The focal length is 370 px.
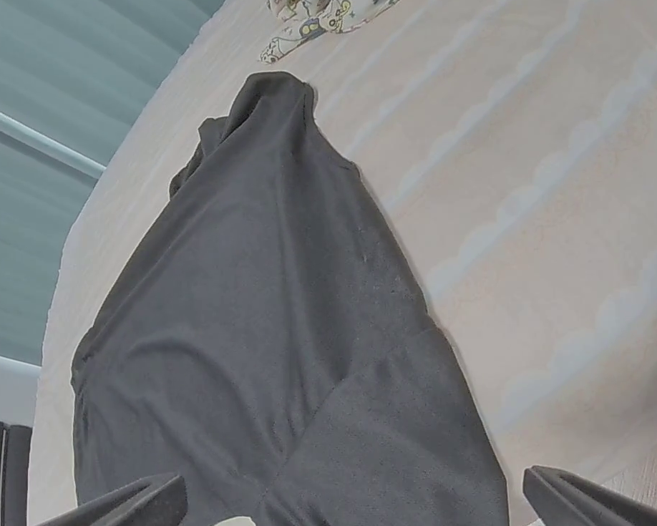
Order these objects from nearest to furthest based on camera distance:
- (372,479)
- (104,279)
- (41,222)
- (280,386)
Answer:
1. (372,479)
2. (280,386)
3. (104,279)
4. (41,222)

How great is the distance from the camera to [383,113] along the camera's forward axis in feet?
0.968

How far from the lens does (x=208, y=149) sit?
19.71 inches

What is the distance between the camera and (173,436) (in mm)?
308

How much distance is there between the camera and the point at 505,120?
0.214 metres

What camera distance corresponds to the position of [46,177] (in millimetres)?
1514

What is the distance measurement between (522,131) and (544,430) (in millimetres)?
168

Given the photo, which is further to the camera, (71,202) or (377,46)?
(71,202)

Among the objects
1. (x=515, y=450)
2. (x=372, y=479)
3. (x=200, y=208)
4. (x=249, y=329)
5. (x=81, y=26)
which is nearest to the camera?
(x=515, y=450)

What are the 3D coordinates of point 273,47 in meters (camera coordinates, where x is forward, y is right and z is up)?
(0.490, -0.079, 0.307)

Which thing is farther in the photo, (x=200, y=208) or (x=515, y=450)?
(x=200, y=208)

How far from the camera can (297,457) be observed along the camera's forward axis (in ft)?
0.690

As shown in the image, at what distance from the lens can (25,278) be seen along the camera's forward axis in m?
1.758

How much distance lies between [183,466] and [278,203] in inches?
9.56

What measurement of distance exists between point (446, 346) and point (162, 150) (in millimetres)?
749

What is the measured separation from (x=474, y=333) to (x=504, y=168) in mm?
98

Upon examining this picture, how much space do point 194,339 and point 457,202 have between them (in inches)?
10.69

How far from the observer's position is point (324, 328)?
9.03 inches

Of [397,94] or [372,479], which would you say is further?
[397,94]

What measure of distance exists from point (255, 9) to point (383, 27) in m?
0.569

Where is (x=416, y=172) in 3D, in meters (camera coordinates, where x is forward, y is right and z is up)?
(0.248, 0.060, 0.063)

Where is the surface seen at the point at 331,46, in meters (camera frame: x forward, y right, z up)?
(0.406, 0.002, 0.254)

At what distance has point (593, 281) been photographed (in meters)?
0.148
